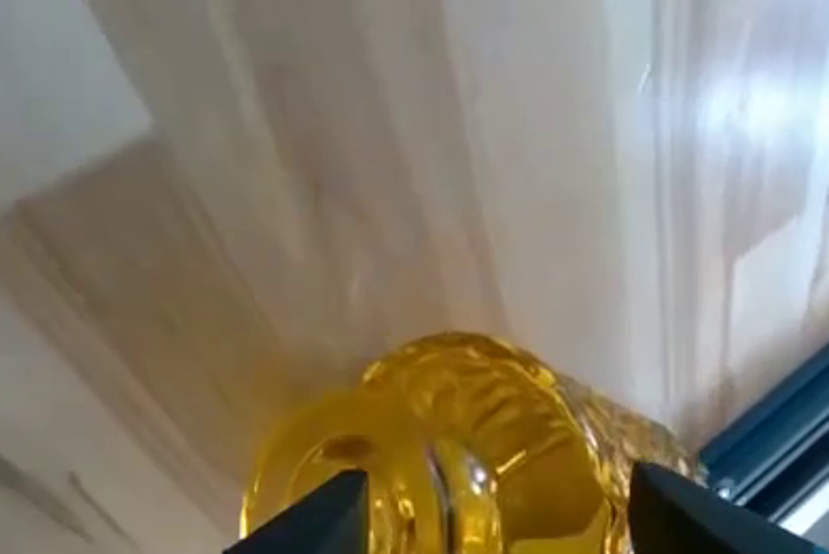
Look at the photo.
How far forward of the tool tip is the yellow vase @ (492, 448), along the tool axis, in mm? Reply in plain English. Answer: 11 mm from the fingertips.
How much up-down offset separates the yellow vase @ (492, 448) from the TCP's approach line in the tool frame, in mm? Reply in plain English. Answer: Go 3 mm up.
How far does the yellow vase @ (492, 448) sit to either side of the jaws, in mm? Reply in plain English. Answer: Best guess: 1 mm to the left.
